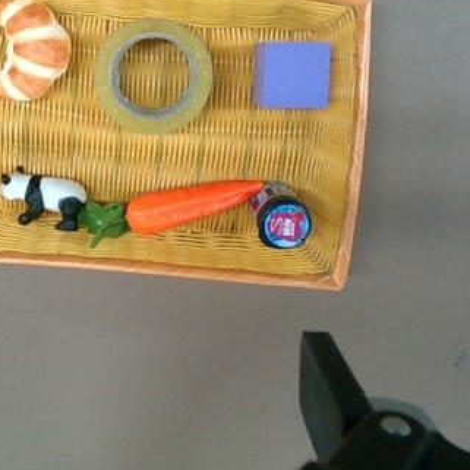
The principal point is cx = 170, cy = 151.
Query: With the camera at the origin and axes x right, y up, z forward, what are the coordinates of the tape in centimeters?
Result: -5.9, 6.7, 53.6
